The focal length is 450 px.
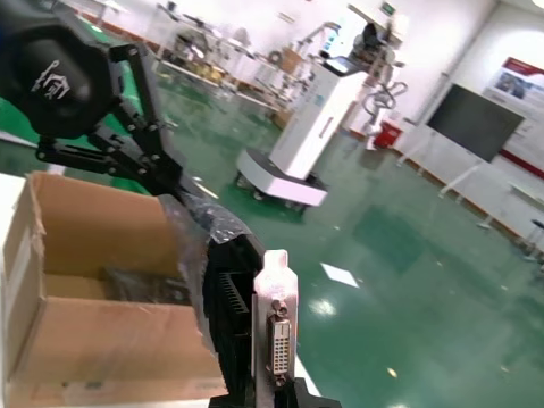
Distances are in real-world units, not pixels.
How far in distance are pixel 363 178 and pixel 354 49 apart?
97.46 inches

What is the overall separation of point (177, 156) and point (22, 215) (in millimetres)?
314

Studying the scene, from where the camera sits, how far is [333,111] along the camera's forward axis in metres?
3.242

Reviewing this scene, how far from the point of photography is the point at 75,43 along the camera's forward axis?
28.7 centimetres

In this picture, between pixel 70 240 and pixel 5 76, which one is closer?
pixel 5 76

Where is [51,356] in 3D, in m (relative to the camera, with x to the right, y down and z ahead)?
(-0.221, 0.153, 0.427)

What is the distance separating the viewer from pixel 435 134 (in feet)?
23.525

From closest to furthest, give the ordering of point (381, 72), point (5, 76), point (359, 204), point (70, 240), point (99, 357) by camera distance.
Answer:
1. point (5, 76)
2. point (99, 357)
3. point (70, 240)
4. point (381, 72)
5. point (359, 204)

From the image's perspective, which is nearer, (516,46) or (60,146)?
(60,146)

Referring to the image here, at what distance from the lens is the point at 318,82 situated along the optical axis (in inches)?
126.84

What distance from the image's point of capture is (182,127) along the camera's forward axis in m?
4.167

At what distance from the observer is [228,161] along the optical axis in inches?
155.71

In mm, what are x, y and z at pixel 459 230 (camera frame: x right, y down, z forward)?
(2381, 338, 5776)

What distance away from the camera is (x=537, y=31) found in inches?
263.01

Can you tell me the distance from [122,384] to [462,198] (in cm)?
710.6

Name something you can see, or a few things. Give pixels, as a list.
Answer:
- card [268,324]

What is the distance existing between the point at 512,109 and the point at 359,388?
19.847 ft

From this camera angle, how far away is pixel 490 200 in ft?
21.744
